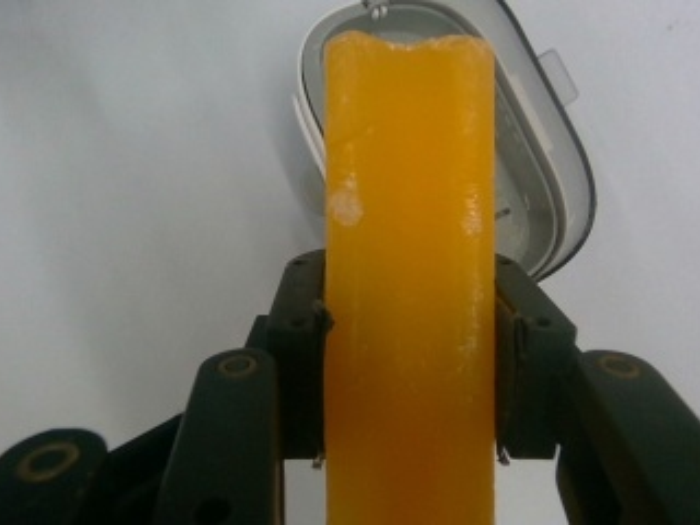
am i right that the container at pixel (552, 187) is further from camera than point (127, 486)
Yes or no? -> yes
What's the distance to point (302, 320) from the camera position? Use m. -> 0.077 m
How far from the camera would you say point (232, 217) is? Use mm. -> 218 mm
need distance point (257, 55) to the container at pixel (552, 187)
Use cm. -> 14.8 cm
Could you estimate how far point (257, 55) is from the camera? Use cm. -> 22.7 cm
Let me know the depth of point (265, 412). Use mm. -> 61 mm
